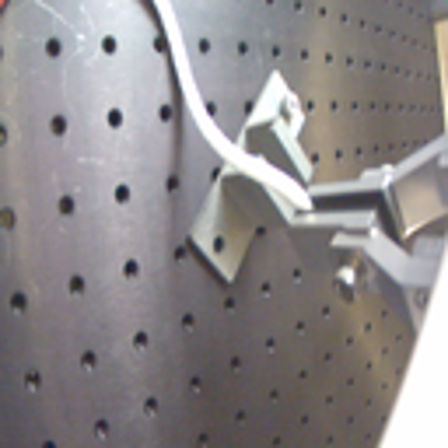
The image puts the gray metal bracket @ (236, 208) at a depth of 181mm.
